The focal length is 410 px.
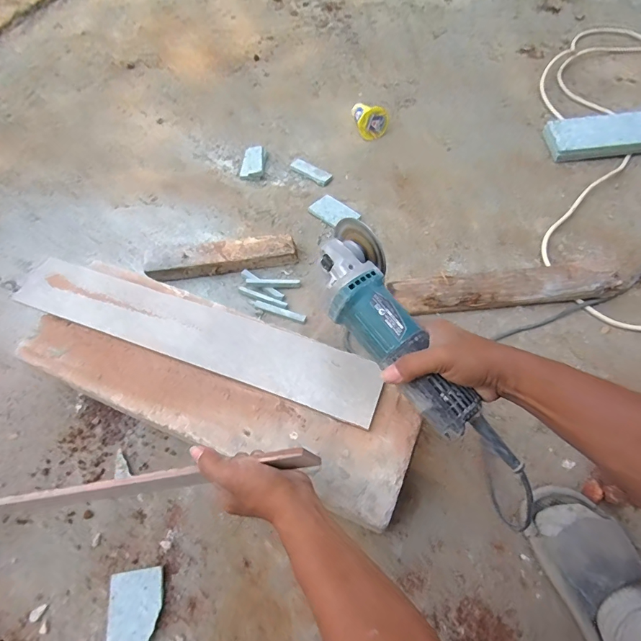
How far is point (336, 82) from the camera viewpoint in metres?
1.148

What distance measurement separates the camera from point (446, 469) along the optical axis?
61.5cm

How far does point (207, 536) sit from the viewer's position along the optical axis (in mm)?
588

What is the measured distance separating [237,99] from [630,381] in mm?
1115

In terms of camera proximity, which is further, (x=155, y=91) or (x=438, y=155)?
(x=155, y=91)

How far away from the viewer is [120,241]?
86.6 cm

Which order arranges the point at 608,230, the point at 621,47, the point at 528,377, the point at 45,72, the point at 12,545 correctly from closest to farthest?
the point at 528,377
the point at 12,545
the point at 608,230
the point at 621,47
the point at 45,72

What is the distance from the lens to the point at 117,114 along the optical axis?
111.7 cm

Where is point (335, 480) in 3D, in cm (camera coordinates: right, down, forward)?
(1.9, 20.0, 51.6)

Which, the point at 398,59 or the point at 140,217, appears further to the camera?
the point at 398,59

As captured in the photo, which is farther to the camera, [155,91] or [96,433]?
[155,91]

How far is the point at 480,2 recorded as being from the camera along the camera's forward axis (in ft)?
4.387

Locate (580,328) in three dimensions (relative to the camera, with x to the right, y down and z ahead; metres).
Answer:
(0.446, 0.013, 0.703)

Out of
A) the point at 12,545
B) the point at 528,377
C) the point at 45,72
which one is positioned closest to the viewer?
the point at 528,377

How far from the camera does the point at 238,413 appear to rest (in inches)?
22.23

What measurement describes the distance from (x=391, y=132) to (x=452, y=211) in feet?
0.975

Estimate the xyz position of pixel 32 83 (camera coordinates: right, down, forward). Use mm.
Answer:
(-870, -715, 1242)

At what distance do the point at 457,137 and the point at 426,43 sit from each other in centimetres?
45.0

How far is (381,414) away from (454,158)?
2.172 ft

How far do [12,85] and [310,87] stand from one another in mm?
912

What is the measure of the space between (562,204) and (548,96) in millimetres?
362

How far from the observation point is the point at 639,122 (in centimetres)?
89.1

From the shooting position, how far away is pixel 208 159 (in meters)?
1.000
